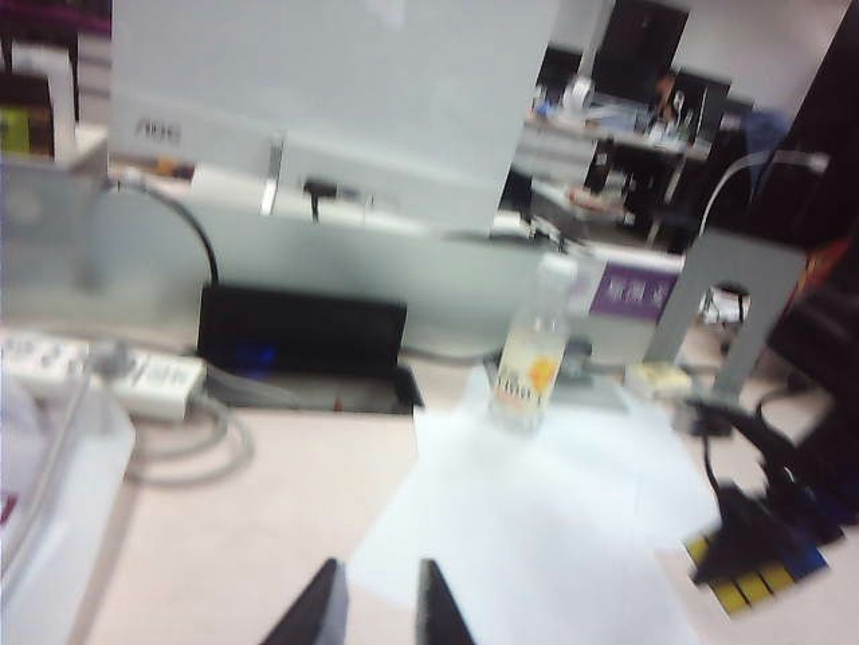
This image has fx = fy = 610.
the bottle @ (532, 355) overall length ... 19.8 centimetres.
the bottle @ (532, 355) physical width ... 6.0 centimetres.
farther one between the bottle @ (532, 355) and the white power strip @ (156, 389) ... The bottle.
